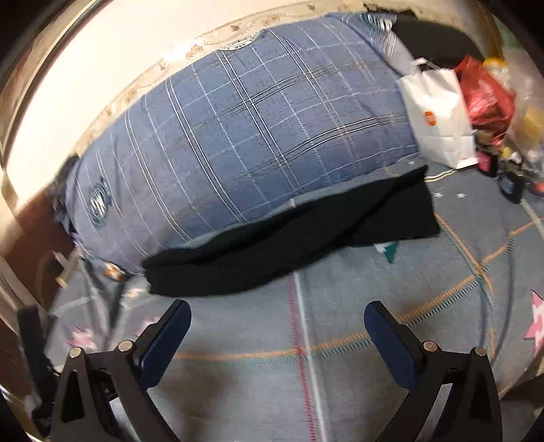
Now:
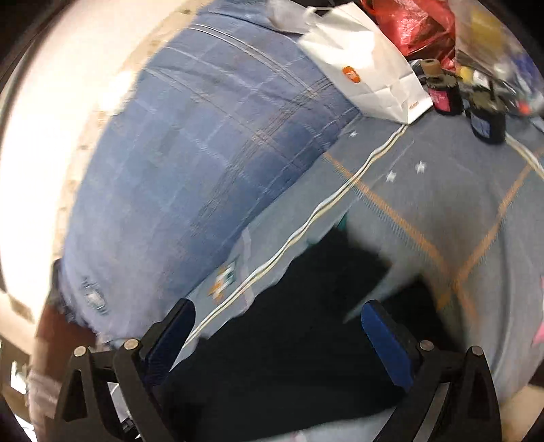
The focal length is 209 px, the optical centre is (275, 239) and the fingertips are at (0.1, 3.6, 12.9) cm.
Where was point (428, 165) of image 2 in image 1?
[466, 196]
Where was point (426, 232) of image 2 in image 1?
[458, 233]
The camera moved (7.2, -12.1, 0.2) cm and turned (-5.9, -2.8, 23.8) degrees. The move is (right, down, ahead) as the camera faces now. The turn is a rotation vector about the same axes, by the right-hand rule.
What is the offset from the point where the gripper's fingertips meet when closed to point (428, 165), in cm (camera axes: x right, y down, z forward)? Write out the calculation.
In image 1: (466, 196)
Lens distortion: too large to triangulate
Depth by eye ≈ 20.2 cm
Right of the camera ≈ 19.7 cm
Down from the camera ≈ -9.5 cm
From the fingertips = (right, down, depth) - fingertips = (19.7, -9.5, 20.2) - (0.1, 3.6, 12.9) = (19.6, -13.1, 7.3) cm
Between the fingers? no
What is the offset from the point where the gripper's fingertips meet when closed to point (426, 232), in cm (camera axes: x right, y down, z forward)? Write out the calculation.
In image 1: (458, 233)
Lens distortion: too large to triangulate
Depth by eye ≈ 18.0 cm
Right of the camera ≈ 16.0 cm
Down from the camera ≈ -0.8 cm
From the fingertips = (right, down, depth) - fingertips = (16.0, -0.8, 18.0) - (0.1, 3.6, 12.9) = (15.9, -4.4, 5.1) cm
Between the fingers? no
